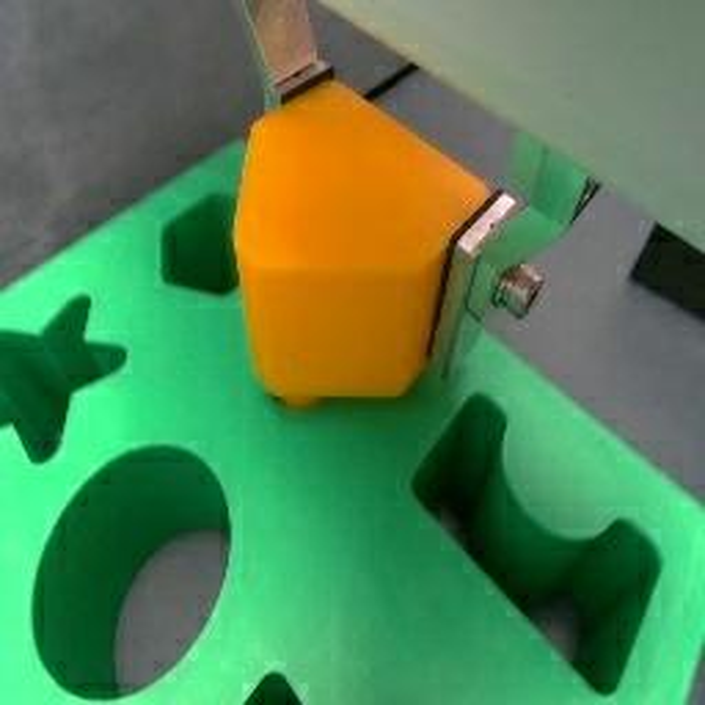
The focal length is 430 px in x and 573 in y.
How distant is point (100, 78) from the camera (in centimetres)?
23.6

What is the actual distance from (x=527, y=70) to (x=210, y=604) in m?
0.161

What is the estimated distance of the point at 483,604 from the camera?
11.4 centimetres

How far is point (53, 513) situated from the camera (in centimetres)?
12.6

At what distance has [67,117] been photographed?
22.8cm

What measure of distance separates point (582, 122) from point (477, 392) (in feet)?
0.312

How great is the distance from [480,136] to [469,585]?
0.270 metres

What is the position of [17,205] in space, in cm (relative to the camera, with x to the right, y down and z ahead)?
(-16.5, -5.7, 21.6)

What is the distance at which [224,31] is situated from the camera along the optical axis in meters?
0.273

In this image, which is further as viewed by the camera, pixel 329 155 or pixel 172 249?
pixel 172 249

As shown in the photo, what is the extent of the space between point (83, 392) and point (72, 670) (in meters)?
0.064

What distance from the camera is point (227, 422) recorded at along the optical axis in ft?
0.463

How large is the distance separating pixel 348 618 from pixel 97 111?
0.240 meters

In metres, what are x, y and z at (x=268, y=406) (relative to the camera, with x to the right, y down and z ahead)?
(-0.025, 0.013, 0.144)

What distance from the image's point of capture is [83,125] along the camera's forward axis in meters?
0.232

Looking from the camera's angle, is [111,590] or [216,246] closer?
[111,590]

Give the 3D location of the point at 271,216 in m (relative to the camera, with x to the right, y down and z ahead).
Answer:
(-0.018, -0.025, 0.104)

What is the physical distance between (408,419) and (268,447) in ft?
0.150

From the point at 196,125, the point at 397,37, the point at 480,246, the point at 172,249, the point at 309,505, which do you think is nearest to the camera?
the point at 397,37

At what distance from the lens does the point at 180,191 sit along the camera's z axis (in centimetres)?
20.2

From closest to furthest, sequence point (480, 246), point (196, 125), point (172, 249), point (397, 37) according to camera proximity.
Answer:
point (397, 37)
point (480, 246)
point (172, 249)
point (196, 125)

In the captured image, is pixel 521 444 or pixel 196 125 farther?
pixel 196 125

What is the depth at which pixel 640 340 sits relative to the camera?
22.3 cm
